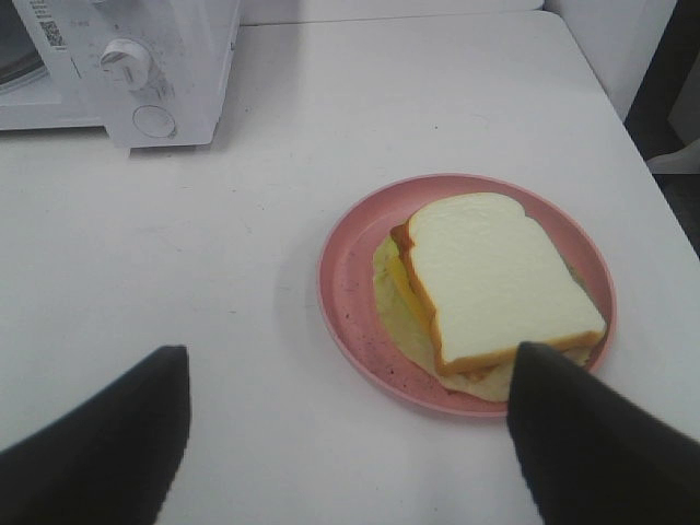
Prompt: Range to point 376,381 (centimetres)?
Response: 35

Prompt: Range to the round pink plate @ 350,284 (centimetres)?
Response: 42

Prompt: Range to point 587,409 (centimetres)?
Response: 9

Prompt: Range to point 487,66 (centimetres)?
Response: 62

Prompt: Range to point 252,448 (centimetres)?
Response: 35

